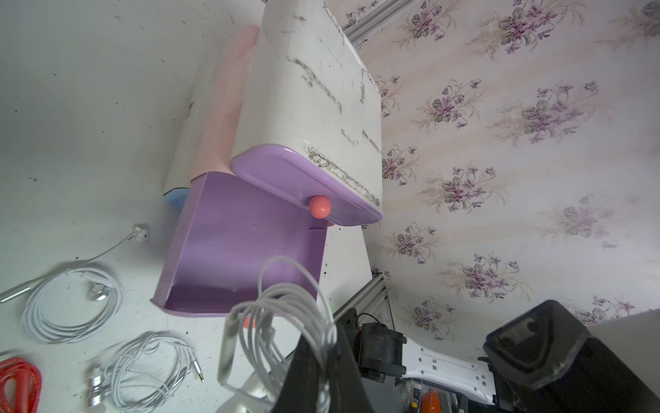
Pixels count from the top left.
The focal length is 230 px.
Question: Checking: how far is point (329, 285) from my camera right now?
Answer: Roughly 55.0 cm.

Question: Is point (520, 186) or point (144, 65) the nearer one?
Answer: The closer one is point (144, 65).

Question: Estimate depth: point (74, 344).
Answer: It's roughly 22.0 cm from the lens.

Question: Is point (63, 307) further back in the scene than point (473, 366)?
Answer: No

